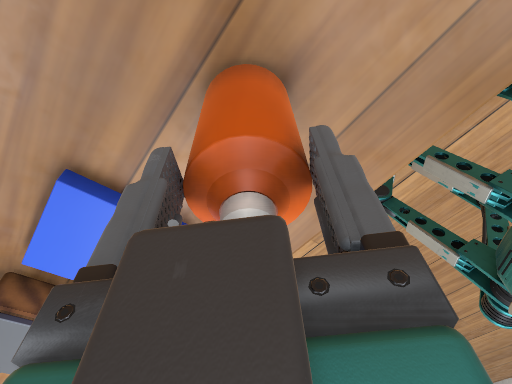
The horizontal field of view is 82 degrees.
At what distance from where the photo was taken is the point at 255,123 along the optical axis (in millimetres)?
148

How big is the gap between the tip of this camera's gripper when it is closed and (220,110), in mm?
33

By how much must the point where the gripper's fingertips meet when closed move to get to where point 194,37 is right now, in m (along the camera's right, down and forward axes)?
(-0.038, -0.094, 0.057)

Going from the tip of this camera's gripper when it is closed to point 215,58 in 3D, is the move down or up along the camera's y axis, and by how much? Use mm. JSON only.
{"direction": "up", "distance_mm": 83}

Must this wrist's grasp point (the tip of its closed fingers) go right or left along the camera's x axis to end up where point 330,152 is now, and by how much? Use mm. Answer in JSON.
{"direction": "right", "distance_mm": 38}

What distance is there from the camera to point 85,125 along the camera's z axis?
0.255 m

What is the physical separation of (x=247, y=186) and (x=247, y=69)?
11.3cm

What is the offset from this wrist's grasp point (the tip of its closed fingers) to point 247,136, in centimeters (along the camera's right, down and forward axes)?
(0.3, -0.9, -1.9)

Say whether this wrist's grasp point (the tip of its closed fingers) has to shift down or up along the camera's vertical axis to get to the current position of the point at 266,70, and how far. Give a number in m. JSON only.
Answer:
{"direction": "up", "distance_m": 0.073}

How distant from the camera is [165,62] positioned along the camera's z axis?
22.4 cm

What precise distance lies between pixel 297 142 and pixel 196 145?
53 millimetres

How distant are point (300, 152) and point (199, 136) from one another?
0.181 ft

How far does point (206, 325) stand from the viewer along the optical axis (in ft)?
0.135

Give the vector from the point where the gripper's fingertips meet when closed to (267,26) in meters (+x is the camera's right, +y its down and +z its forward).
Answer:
(0.015, -0.101, 0.054)

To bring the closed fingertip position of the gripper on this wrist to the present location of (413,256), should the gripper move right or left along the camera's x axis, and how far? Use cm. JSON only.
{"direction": "right", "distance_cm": 4.4}

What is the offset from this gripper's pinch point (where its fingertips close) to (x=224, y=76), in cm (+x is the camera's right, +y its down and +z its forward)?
(-1.6, -6.5, 5.4)

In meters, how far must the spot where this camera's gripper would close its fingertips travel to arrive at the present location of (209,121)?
0.030

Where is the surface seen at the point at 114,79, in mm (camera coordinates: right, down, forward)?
(-110, -88, 231)

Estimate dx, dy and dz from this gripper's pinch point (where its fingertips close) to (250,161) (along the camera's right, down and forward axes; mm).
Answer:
(4, 3, -17)

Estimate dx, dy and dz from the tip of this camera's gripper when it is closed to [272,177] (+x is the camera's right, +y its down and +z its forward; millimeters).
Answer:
(15, 10, -14)
